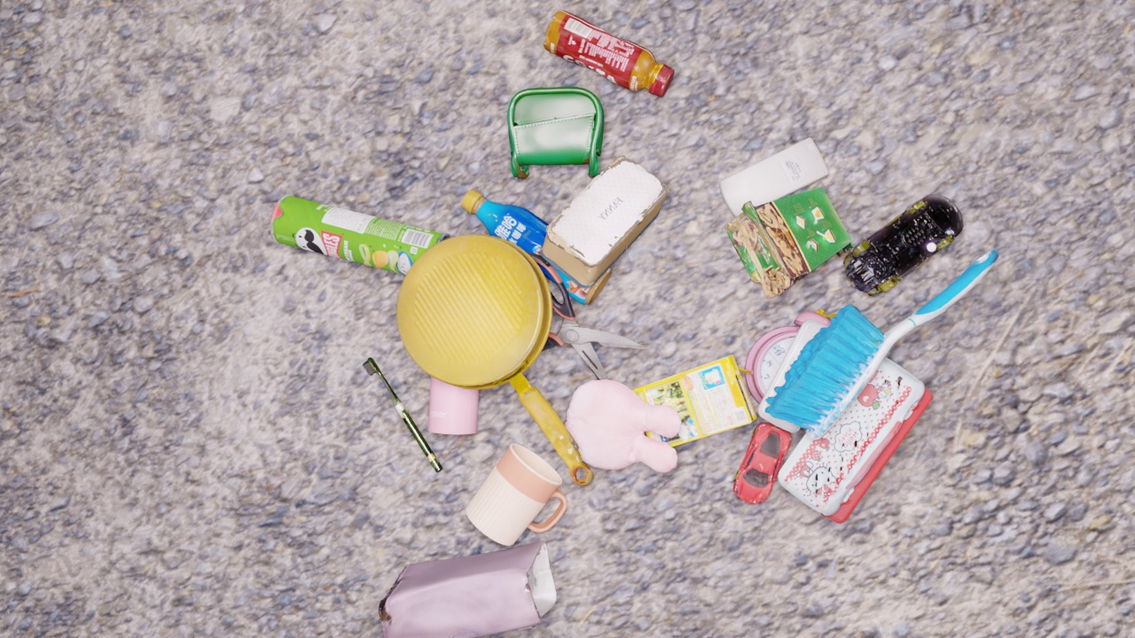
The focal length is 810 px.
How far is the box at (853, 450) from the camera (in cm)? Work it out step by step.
Edge pixels: (902, 367), (805, 504)
Actual size ≈ 20.7 cm
Apparent size = √((902 − 805)² + (504 − 367)²) = 168 px
Depth = focal length × actual size ÷ apparent size = 810 × 20.7 ÷ 168 = 99.8 cm
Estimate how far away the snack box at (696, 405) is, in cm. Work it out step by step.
Edge pixels: (635, 392), (734, 357)
Actual size ≈ 13.5 cm
Apparent size = √((734 − 635)² + (392 − 357)²) = 105 px
Depth = focal length × actual size ÷ apparent size = 810 × 13.5 ÷ 105 = 104.1 cm
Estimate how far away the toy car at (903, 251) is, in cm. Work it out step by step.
Edge pixels: (852, 283), (955, 206)
Actual size ≈ 16.4 cm
Apparent size = √((955 − 852)² + (283 − 206)²) = 129 px
Depth = focal length × actual size ÷ apparent size = 810 × 16.4 ÷ 129 = 103.0 cm
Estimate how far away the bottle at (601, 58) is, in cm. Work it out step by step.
Edge pixels: (547, 28), (669, 84)
Actual size ≈ 17.9 cm
Apparent size = √((669 − 547)² + (84 − 28)²) = 134 px
Depth = focal length × actual size ÷ apparent size = 810 × 17.9 ÷ 134 = 108.2 cm
